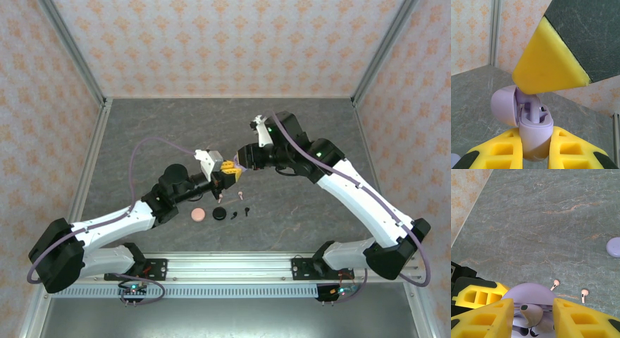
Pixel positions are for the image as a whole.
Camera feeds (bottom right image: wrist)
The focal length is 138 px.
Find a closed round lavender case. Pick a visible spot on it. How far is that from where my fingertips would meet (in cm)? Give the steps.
Where the fingertips would meet: at (533, 304), depth ≈ 9.3 cm
Closed round lavender case: at (618, 247), depth ≈ 31.8 cm
Forward = object depth − fingertip depth = 31.8 − 9.3 = 22.5 cm
Right of the fingertips ≈ 19.9 cm
Down from the fingertips ≈ -4.7 cm
Straight-line distance = √(forward² + right² + down²) = √(22.5² + 19.9² + (-4.7)²) = 30.4 cm
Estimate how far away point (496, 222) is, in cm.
54.0
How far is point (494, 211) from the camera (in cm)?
56.2
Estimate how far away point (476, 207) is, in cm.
62.4
